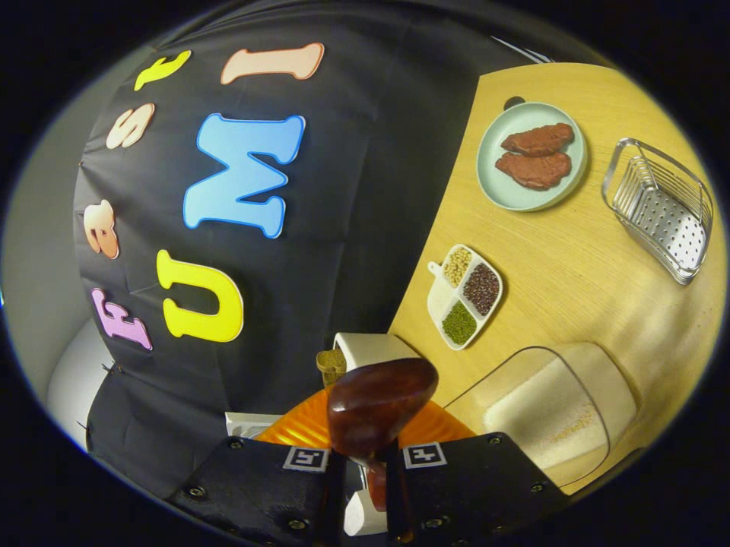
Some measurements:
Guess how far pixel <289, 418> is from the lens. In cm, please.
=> Around 8.9 centimeters.
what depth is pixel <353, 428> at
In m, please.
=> The depth is 0.065 meters.
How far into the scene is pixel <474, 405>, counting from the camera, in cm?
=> 30.5 centimeters, roughly.
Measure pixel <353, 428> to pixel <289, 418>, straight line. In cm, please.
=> I'd say 4.3 centimeters.
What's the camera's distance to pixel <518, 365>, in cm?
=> It's roughly 24.9 centimeters from the lens.
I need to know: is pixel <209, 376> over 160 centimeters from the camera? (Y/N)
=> N.
